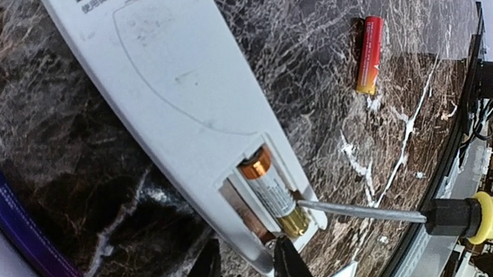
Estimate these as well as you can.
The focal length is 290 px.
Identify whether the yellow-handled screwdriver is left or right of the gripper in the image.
Right.
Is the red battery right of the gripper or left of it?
Easy: right.
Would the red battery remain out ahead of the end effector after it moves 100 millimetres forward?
No.
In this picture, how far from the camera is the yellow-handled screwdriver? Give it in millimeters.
Depth: 72 millimetres.
